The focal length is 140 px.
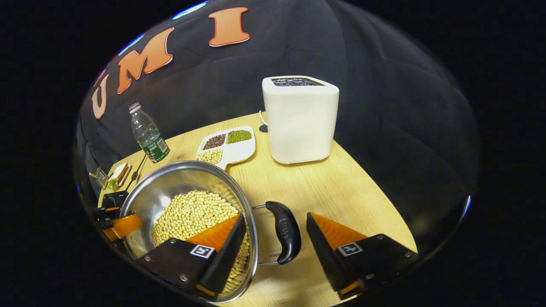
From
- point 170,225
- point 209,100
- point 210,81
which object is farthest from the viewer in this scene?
point 209,100

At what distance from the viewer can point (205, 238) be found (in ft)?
0.270

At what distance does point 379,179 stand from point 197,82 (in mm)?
937

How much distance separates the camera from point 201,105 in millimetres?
470

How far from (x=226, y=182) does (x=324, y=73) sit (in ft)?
2.092

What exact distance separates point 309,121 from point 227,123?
13.69 inches

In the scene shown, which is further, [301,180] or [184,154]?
[184,154]

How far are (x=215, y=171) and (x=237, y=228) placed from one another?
0.095 m

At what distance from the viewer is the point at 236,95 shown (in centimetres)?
49.5

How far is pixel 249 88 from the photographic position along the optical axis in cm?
49.1

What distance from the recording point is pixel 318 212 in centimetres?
17.1

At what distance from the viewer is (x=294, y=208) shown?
18.2 centimetres

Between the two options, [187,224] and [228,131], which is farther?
[228,131]

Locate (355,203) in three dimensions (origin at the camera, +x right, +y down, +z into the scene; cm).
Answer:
(12.4, 7.9, 16.8)

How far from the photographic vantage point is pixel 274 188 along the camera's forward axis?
8.51 inches

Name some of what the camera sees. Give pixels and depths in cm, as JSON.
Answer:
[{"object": "white toaster", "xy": [300, 119], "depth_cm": 18.4}, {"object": "pot", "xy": [170, 187], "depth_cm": 19.6}]

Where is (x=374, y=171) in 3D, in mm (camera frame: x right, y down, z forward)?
(492, 80, 528)

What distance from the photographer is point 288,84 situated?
0.198 m
